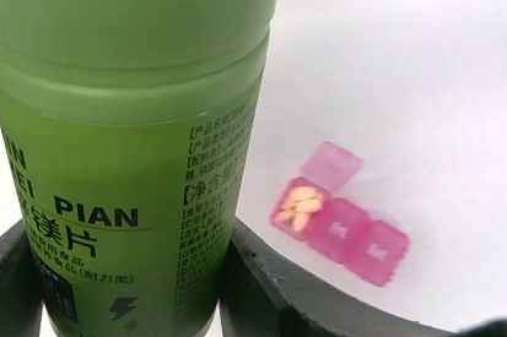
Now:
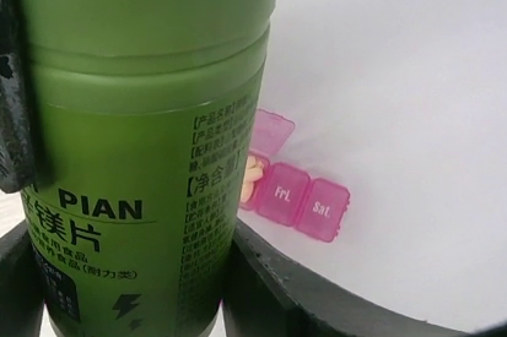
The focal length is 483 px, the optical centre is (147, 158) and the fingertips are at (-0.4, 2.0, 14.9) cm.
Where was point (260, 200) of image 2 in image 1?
[315, 233]
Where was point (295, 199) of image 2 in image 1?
[351, 237]
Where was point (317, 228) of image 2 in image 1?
[369, 270]
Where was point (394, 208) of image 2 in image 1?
[455, 264]
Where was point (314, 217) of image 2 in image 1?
[368, 259]
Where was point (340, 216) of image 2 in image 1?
[396, 262]
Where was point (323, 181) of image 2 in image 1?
[382, 224]
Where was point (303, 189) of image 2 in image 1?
[361, 229]
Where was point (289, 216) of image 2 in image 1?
[341, 253]
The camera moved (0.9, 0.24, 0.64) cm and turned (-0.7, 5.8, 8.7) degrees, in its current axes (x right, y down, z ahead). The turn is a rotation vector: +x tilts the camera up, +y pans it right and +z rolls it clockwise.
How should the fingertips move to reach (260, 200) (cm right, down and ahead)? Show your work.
In image 1: (315, 233)
Lens distortion: small, but there's too little parallax to triangulate reliably
Depth by eye: about 32.6 cm
Right of the camera = (x - centre x) * depth / focal length = (260 - 147) * 32.6 / 483 = 7.6 cm
Down from the camera = (y - centre y) * depth / focal length = (200 - 158) * 32.6 / 483 = 2.8 cm
From the fingertips = (right, down, depth) - fingertips = (7.6, 2.8, 32.6) - (-0.4, 2.0, 14.9) = (8.0, 0.8, 17.7) cm
Would closing now pinch that exact spot? no
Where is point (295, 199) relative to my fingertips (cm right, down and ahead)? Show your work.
In image 1: (351, 237)
Lens distortion: small
Corrected for the turn = (351, 237) rotated by (0.7, -5.8, -8.7) degrees = (304, 201)
Disparity in x = 304 - 295 = 9 px, too small to triangulate
Depth by eye: about 32.4 cm
Right of the camera = (x - centre x) * depth / focal length = (295 - 147) * 32.4 / 483 = 9.9 cm
Down from the camera = (y - centre y) * depth / focal length = (199 - 158) * 32.4 / 483 = 2.8 cm
From the fingertips = (right, down, depth) - fingertips = (9.9, 2.8, 32.4) - (-0.4, 2.0, 14.9) = (10.3, 0.8, 17.5) cm
Would closing now pinch that exact spot? no
